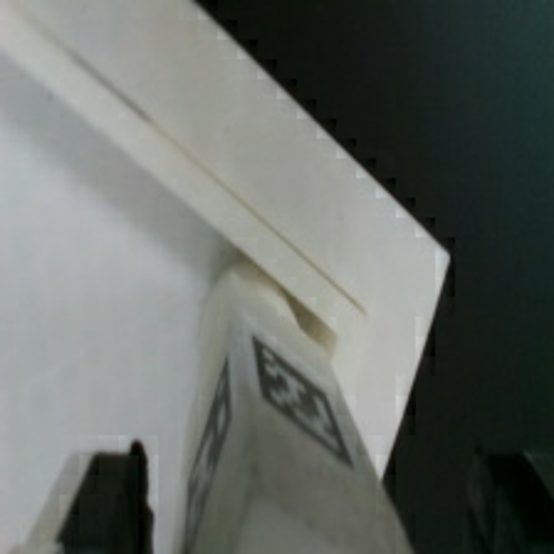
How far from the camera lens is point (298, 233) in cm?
11.1

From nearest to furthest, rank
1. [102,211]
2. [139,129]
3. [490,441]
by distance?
[139,129]
[102,211]
[490,441]

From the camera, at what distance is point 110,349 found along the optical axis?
131 mm

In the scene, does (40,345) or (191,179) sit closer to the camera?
(191,179)

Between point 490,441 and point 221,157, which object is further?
point 490,441

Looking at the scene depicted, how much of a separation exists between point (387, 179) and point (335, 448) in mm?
81

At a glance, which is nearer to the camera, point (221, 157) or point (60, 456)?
point (221, 157)

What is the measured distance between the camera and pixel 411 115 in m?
0.141

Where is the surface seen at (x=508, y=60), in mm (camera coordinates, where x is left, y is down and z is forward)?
(-84, -44, 145)

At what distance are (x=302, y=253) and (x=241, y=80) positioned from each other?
0.032 m

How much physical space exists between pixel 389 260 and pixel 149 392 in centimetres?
8.4

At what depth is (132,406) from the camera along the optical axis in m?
0.135

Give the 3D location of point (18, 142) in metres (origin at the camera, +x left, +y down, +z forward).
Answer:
(0.080, -0.022, 0.119)

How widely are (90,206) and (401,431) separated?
0.123m

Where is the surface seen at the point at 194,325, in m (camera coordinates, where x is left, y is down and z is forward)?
(0.030, 0.010, 0.134)

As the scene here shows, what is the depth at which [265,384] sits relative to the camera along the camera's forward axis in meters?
0.068

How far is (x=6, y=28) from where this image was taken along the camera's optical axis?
93 millimetres

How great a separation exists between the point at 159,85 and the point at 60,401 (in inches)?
2.87

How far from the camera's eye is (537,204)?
15.4 centimetres

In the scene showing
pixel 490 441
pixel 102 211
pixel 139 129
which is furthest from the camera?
pixel 490 441

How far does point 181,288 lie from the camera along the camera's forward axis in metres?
0.132

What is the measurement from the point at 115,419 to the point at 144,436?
0.010 metres

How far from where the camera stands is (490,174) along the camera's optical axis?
5.86 inches
